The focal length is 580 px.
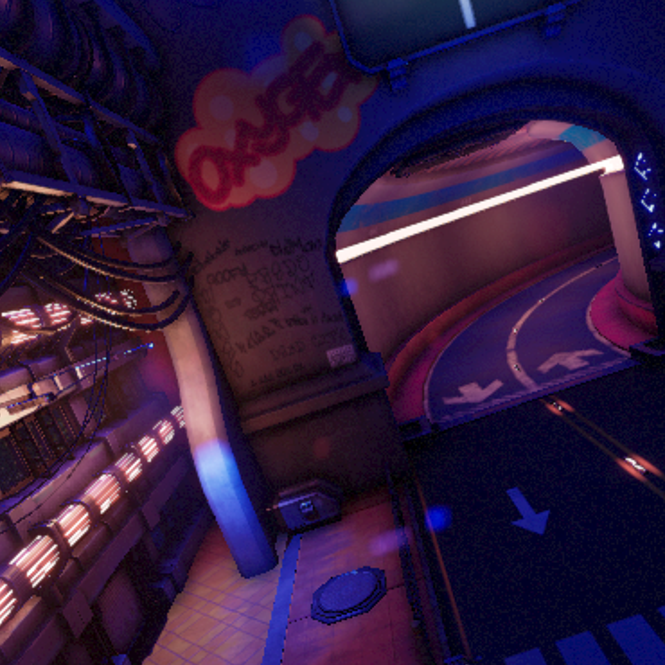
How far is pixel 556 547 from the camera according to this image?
13435 mm

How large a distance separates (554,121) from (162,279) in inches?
759

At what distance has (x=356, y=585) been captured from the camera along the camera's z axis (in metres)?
14.5

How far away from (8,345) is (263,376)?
26.9 ft

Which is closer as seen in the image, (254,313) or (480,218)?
(254,313)

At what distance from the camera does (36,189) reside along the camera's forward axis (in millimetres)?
10055

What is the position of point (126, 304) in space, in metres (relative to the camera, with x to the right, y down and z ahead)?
(-7.14, -0.87, 21.25)

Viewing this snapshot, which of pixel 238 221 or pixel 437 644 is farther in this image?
pixel 238 221

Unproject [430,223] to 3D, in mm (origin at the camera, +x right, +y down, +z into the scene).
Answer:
(8225, -8751, 47716)

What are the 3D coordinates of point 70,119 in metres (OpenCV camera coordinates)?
(-6.19, -5.02, 15.06)

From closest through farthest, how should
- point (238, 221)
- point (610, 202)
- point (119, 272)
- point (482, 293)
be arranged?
point (119, 272) < point (238, 221) < point (610, 202) < point (482, 293)

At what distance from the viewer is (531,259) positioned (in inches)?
2199

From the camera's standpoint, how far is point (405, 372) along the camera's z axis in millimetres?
35723

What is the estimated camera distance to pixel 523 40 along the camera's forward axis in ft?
60.9

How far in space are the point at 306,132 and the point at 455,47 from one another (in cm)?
536

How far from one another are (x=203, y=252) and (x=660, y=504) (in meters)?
15.6

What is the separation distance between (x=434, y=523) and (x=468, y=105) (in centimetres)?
1483

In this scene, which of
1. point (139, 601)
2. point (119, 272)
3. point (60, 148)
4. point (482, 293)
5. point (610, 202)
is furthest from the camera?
point (482, 293)

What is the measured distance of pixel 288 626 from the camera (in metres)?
14.0

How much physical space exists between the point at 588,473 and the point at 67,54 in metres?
16.5

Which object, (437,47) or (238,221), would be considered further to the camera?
(238,221)

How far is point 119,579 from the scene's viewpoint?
1632cm

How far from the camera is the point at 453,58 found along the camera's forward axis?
18.7 metres
